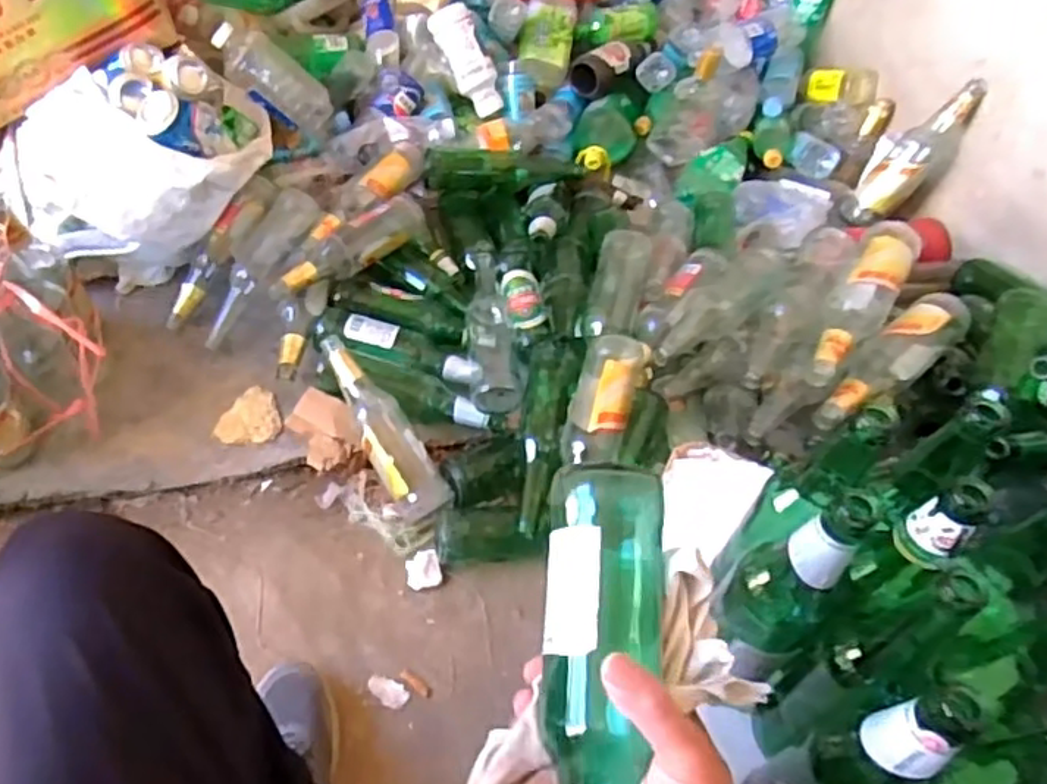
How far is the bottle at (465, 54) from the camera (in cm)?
138.7
